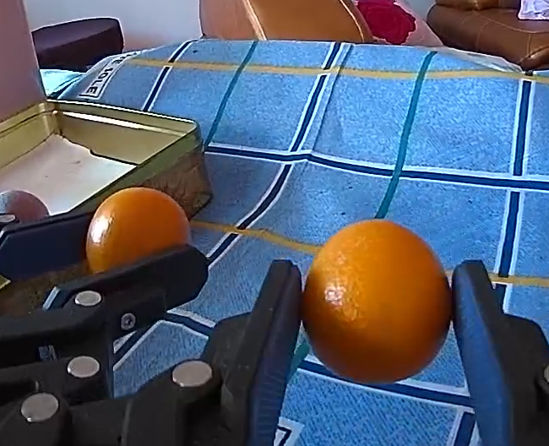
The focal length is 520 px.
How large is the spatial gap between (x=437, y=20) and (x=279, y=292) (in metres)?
2.579

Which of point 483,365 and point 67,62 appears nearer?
point 483,365

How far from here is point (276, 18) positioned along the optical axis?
4.050 feet

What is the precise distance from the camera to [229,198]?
357mm

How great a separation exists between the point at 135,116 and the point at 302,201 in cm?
14.6

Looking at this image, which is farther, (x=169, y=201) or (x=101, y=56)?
(x=101, y=56)

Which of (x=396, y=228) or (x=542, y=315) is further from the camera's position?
(x=542, y=315)

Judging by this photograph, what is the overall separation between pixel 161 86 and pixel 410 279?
387mm

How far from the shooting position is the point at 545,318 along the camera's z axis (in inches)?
8.56

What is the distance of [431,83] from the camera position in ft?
1.130

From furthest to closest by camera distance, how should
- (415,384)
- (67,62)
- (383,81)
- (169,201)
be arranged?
(67,62), (383,81), (415,384), (169,201)

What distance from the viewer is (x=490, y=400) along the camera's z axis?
0.080 metres

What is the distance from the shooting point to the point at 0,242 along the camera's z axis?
15.5 cm

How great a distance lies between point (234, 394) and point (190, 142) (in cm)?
26.3

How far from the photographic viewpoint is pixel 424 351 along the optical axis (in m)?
0.111

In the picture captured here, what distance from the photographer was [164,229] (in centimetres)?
16.5

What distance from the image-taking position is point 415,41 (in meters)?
1.822

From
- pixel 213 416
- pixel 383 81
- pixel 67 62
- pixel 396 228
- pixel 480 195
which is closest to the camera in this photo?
pixel 213 416

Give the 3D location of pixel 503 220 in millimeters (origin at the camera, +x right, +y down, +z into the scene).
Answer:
(132, 1, 282)

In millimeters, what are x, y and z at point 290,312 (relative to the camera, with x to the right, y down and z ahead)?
(3, 20, 113)

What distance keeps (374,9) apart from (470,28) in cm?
54.8

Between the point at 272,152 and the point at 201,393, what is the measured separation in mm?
308

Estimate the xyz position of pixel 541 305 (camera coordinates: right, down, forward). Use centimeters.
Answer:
(12.6, 4.4, 22.5)
